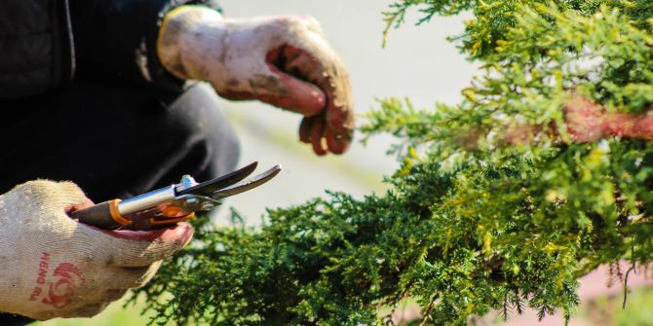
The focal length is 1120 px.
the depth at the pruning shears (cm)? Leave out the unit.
80.5
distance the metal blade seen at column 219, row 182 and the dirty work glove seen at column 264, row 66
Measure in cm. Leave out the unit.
24.4
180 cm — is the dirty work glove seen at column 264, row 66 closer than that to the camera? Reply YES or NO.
YES
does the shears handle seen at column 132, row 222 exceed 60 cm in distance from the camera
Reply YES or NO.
YES
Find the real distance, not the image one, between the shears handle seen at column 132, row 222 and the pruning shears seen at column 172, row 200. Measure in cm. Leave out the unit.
5.4
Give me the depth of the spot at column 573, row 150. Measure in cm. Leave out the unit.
66.5
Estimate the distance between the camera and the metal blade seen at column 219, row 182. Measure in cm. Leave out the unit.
81.1
